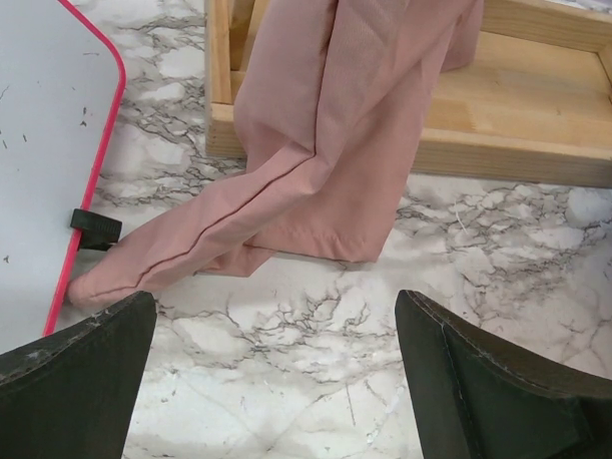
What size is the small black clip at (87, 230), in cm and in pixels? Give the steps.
Physical size ≈ 3.0 cm
Edges: (71, 227), (118, 238)
Size in pixels = √((118 - 71)² + (238 - 227)²) = 48 px
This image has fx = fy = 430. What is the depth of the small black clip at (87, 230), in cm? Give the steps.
Depth = focal length × physical size / size in pixels = 430 × 3.0 / 48 = 26.9 cm
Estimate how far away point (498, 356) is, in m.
0.088
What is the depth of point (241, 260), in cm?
35.0
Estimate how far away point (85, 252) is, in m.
0.318
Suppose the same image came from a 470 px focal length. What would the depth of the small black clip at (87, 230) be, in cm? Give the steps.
Depth = focal length × physical size / size in pixels = 470 × 3.0 / 48 = 29.4 cm
